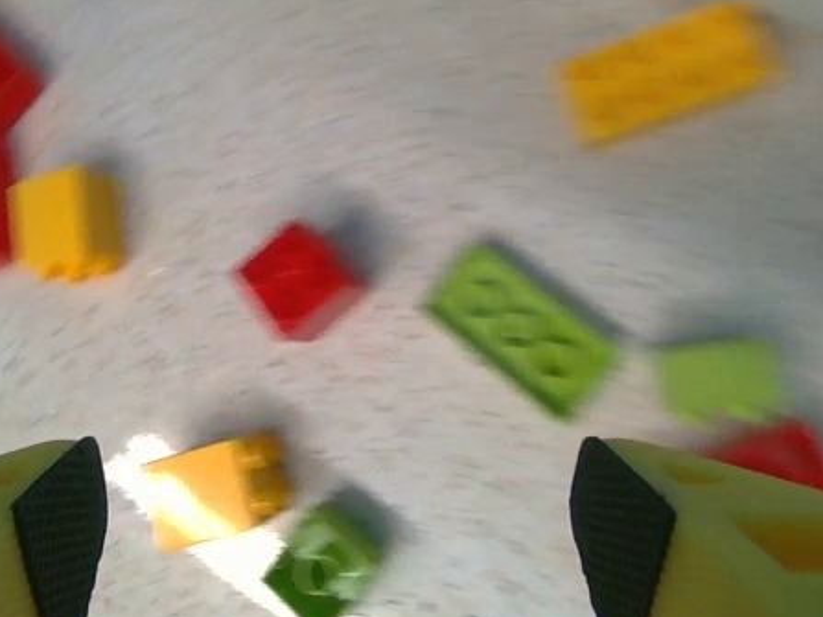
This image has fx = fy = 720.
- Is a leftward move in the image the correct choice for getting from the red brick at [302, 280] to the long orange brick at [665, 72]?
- no
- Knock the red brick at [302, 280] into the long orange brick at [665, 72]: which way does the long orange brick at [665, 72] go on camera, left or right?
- right
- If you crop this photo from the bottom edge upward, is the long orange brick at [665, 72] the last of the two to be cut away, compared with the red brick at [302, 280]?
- yes
